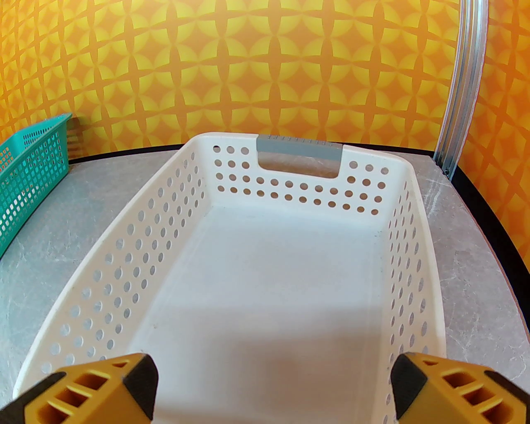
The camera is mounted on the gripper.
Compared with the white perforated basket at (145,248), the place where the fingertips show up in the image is lower.
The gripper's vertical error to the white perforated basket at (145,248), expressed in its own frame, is 2 cm down.
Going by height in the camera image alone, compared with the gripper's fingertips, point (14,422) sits lower.
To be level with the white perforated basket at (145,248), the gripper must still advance 11 cm.
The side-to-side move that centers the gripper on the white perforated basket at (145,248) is 10 cm to the left.
